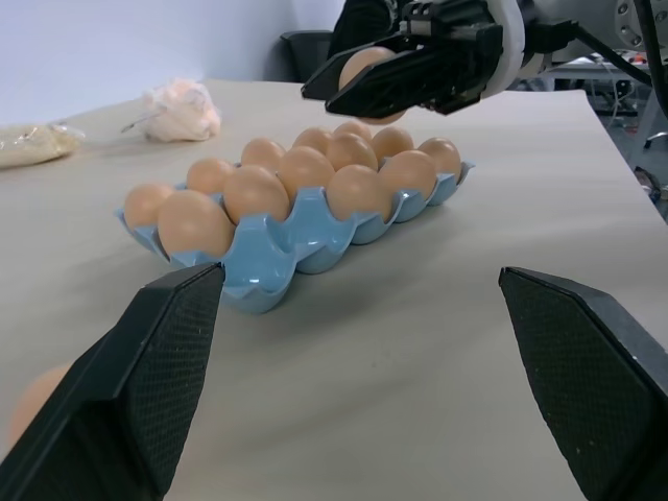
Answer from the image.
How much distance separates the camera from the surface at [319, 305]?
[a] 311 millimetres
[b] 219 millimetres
[b] 219 millimetres
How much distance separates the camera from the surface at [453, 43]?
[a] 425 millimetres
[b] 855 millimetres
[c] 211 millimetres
[c] 211 millimetres
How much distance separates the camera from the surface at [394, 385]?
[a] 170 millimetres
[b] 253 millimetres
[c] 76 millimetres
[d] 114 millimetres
[a] 170 millimetres
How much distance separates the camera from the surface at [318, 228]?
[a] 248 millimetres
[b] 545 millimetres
[a] 248 millimetres
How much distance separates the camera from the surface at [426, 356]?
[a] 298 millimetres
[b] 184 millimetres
[b] 184 millimetres
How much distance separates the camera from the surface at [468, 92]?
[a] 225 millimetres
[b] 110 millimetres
[a] 225 millimetres
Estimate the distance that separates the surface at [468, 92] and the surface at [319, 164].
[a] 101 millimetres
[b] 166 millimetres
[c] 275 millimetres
[a] 101 millimetres
